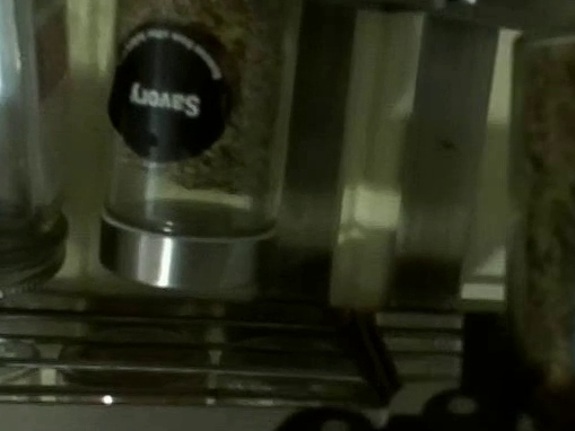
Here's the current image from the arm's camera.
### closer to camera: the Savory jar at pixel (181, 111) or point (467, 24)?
The Savory jar at pixel (181, 111)

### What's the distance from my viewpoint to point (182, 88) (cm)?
20.2 centimeters

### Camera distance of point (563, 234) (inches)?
5.3 inches

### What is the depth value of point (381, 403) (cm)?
22.1 centimeters

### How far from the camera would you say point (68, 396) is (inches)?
8.5 inches

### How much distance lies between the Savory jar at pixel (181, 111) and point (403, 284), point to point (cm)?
12.2 centimeters

